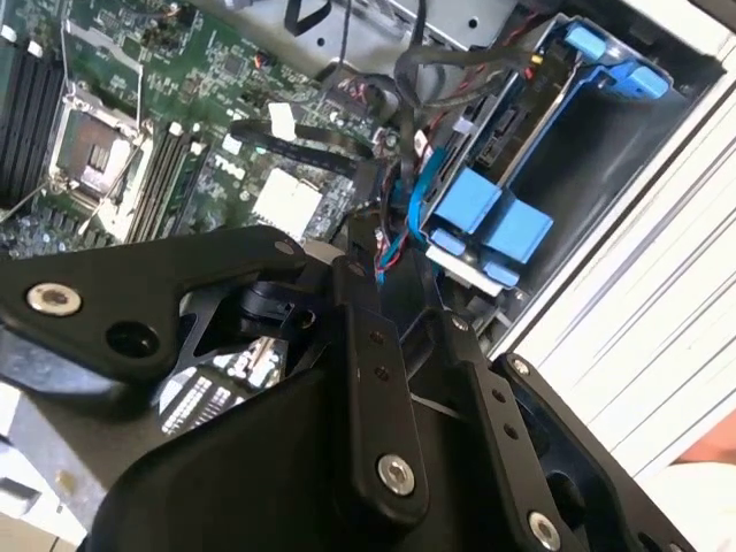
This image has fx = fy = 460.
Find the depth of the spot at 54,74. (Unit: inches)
It's roughly 13.7 inches from the lens.
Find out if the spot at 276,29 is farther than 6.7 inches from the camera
yep
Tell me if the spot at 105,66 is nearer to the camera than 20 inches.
yep
